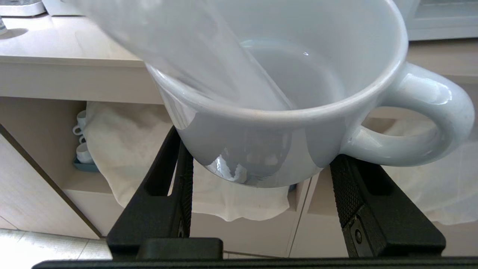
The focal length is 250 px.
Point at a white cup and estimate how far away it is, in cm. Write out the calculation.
Location: (78, 128)
Endpoints: (76, 135), (84, 110)
Size in the image = √((84 - 76)² + (135 - 110)²) = 26 px
True size ≈ 9.8 cm
Depth = focal length · true size / size in the image = 250 · 9.8 / 26 = 94.2 cm
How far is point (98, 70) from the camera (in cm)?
47.4
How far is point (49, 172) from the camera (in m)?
0.783
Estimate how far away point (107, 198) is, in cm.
83.7
